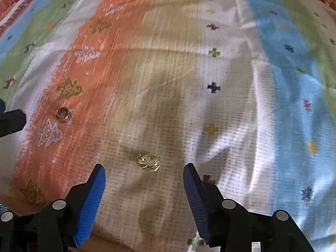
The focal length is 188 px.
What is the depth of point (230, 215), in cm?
6.8
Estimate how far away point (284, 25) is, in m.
0.254
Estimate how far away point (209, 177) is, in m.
0.171
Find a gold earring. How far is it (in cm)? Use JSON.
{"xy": [148, 162], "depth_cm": 18.7}
